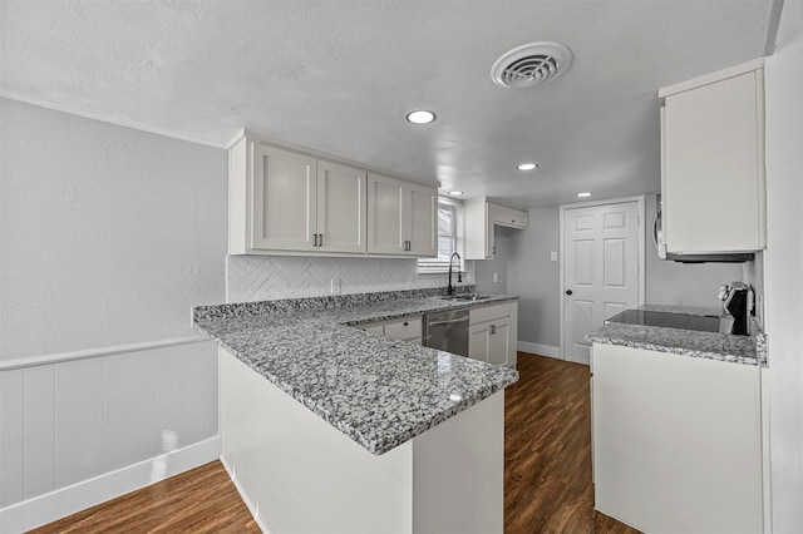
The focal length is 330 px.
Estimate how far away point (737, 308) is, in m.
1.867
